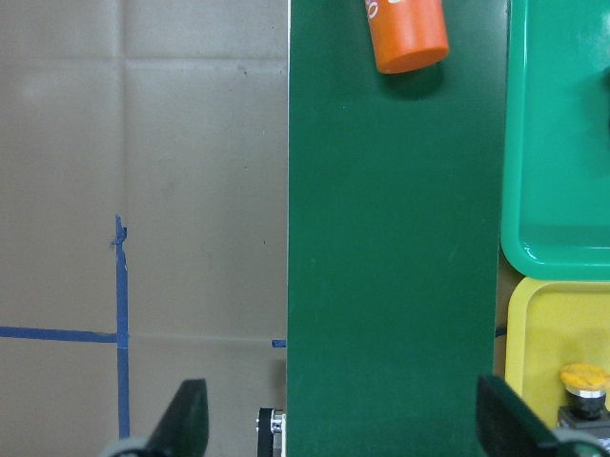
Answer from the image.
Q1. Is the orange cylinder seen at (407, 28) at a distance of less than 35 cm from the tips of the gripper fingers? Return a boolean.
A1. True

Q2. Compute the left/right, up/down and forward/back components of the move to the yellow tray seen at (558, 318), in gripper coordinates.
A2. Right: 20.3 cm, down: 3.9 cm and forward: 21.4 cm

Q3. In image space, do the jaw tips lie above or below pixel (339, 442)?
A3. Above

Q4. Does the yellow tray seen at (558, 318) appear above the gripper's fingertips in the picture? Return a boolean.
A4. True

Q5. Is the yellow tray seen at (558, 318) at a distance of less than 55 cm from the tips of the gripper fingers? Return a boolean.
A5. True

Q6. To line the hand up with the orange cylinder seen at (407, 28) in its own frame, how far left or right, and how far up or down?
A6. Right: 4.9 cm and up: 17.1 cm

